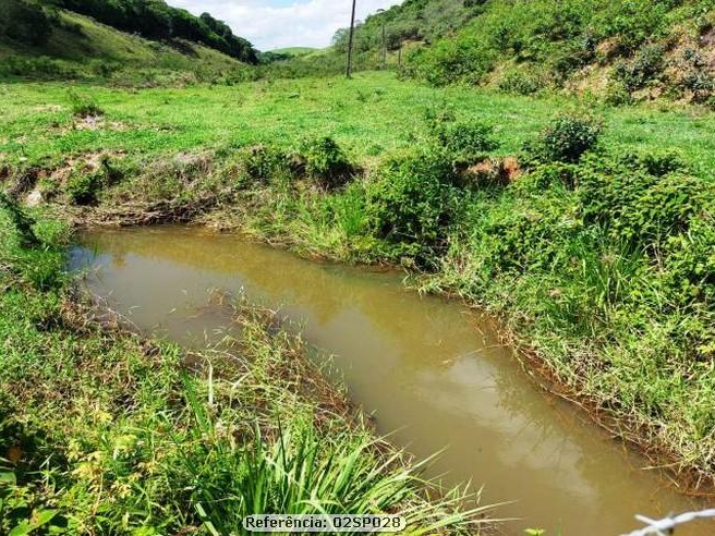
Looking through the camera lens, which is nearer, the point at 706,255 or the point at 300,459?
the point at 300,459

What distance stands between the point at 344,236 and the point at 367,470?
5.74 m

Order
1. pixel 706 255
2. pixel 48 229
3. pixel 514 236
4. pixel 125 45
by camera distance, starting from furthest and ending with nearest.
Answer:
pixel 125 45 → pixel 48 229 → pixel 514 236 → pixel 706 255

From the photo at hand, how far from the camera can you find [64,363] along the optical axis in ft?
18.0

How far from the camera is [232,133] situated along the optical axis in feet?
47.0

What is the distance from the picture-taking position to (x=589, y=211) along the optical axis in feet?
23.8

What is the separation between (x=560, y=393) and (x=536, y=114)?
43.2 ft

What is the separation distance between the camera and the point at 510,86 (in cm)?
2435

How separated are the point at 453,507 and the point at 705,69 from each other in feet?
65.2

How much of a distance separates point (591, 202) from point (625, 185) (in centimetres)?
45

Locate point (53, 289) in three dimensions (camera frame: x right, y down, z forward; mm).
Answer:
(-4416, 309, 7223)

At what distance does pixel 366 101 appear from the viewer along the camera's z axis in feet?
74.0

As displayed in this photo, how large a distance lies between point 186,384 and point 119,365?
2423 mm

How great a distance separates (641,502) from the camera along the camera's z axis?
4.84m

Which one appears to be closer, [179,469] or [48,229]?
[179,469]

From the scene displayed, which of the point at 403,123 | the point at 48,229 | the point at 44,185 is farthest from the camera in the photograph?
the point at 403,123

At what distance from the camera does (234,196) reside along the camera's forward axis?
37.9 ft

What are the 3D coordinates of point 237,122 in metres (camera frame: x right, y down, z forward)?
(-4.01, -4.84, 16.88)

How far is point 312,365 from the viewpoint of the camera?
6.39 m

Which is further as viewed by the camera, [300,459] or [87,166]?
[87,166]

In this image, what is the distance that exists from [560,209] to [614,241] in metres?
0.94

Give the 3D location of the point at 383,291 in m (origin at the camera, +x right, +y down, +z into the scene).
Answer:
(0.42, 0.40, 8.75)

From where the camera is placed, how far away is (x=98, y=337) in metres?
6.19
